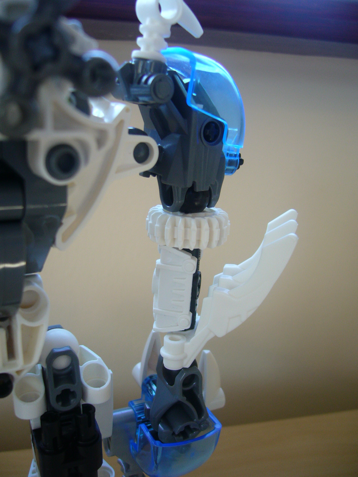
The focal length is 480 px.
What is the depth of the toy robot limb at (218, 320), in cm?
13.2
